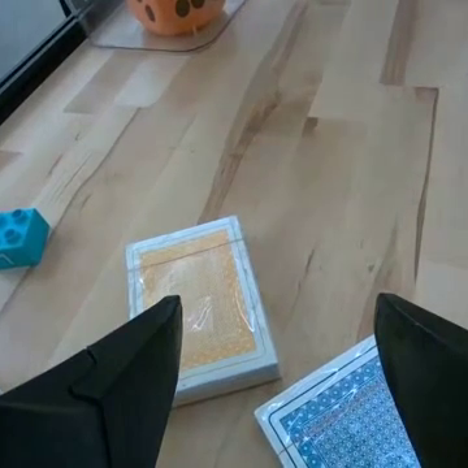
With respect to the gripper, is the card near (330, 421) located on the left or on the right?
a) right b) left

a) right

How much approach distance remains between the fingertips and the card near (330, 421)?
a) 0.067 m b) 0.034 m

b) 0.034 m

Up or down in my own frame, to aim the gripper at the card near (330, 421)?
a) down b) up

a) down

